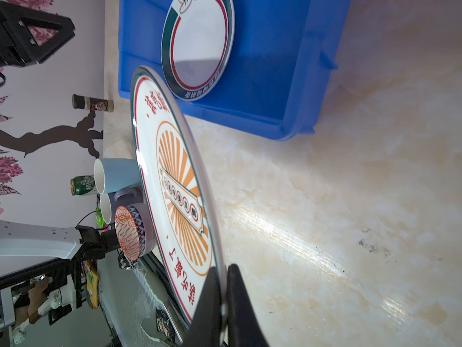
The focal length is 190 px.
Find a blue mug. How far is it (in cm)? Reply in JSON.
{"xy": [116, 171], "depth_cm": 47.2}
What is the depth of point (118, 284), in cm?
73.8
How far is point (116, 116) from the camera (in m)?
0.640
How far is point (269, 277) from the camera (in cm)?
29.0
